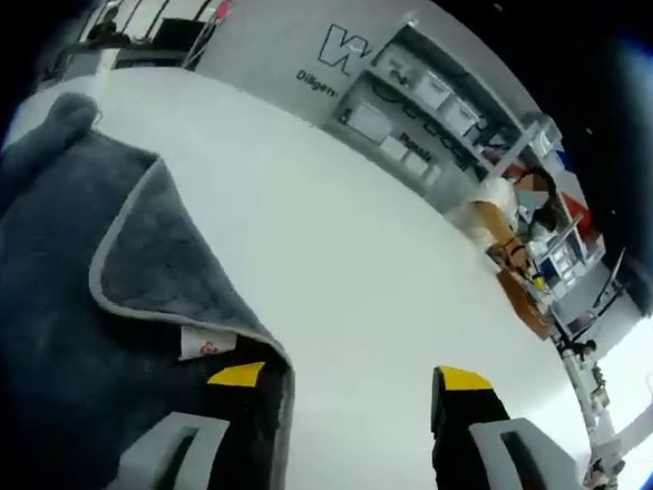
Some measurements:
The spot at x=181, y=146 — depth? In mm, please. Number only.

248

distance from the spot at x=418, y=418 to the spot at x=266, y=156? In mm, please. Number only.

395

how far away is the spot at x=405, y=129 from the camera in this shot
In mm, please. Number only.

2206

So how far is the spot at x=340, y=148 from the spot at x=181, y=146? In mm, please. Number only.

543

Can you tell how far the spot at x=448, y=123 is from the camera? In mm, please. Number only.

1545

